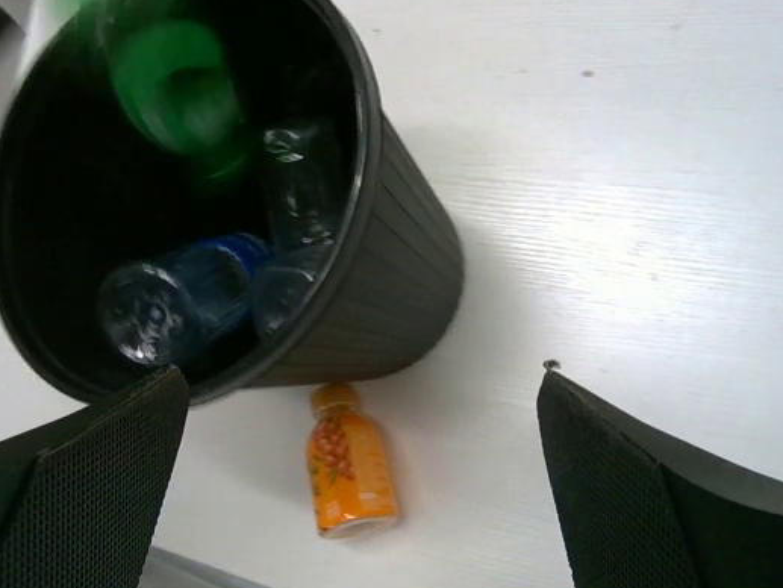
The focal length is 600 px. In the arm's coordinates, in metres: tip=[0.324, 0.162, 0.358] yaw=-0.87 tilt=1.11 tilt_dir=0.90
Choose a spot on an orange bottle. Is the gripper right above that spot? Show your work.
Orange bottle: at (350, 462)
Going straight down, the gripper lands at: (542, 413)
Gap right in the picture ≈ -0.135 m
Gap up in the picture ≈ -0.038 m
Picture right, in the arm's axes = (cos(yaw), sin(yaw)) = (cos(-0.87), sin(-0.87)) = (0.645, -0.764)
Picture up, in the arm's axes = (-sin(yaw), cos(yaw)) = (0.764, 0.645)
Move = gap right × picture right + gap up × picture up = -0.135 × (0.645, -0.764) + (-0.038) × (0.764, 0.645) = (-0.116, 0.079) m
Goal = tip + move = (0.324, 0.162) + (-0.116, 0.079) = (0.208, 0.241) m
Length of the move = √((-0.116)² + 0.079²) = 0.140 m
Lined up (within 0.02 m)? 0.140 ≥ 0.02, so no
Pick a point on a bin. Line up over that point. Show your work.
Bin: at (385, 278)
Going straight down, the gripper lands at: (542, 413)
Gap right in the picture ≈ -0.055 m
Gap up in the picture ≈ 0.068 m
Picture right, in the arm's axes = (cos(yaw), sin(yaw)) = (cos(-0.87), sin(-0.87)) = (0.645, -0.764)
Picture up, in the arm's axes = (-sin(yaw), cos(yaw)) = (0.764, 0.645)
Move = gap right × picture right + gap up × picture up = -0.055 × (0.645, -0.764) + 0.068 × (0.764, 0.645) = (0.016, 0.086) m
Goal = tip + move = (0.324, 0.162) + (0.016, 0.086) = (0.340, 0.248) m
Length of the move = √(0.016² + 0.086²) = 0.087 m
Already lined up (within 0.02 m)? 0.087 ≥ 0.02, so no
